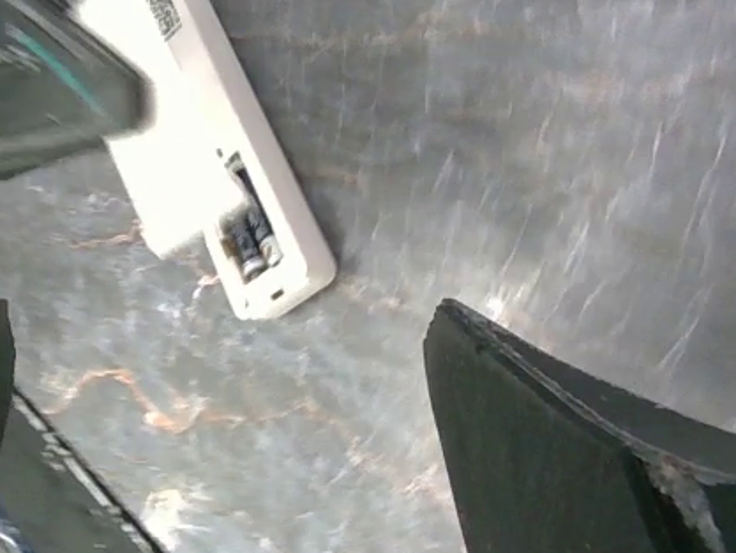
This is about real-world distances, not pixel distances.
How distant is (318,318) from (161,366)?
8.3 centimetres

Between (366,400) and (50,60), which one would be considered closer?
(50,60)

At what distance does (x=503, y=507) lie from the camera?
0.384ft

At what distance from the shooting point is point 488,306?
242 mm

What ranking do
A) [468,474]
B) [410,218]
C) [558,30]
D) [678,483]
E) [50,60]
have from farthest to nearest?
[410,218], [558,30], [50,60], [468,474], [678,483]

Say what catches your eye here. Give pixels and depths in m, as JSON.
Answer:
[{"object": "remote control", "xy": [205, 147], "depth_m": 0.160}]

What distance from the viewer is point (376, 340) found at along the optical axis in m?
0.262

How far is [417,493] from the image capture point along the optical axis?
25.4 cm

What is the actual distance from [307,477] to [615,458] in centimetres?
20.3

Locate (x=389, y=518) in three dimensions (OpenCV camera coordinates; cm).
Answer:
(0.5, 7.8, 25.9)

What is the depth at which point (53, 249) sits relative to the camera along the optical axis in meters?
0.355

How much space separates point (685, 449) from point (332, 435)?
195mm

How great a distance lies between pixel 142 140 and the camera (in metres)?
0.163

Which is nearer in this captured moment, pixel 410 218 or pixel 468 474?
pixel 468 474

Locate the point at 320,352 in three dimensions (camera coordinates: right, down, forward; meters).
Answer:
(-0.018, 0.027, 0.273)

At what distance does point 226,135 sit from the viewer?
27.1 centimetres

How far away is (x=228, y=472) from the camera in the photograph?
11.60 inches

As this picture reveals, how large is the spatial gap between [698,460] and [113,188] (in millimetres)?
296
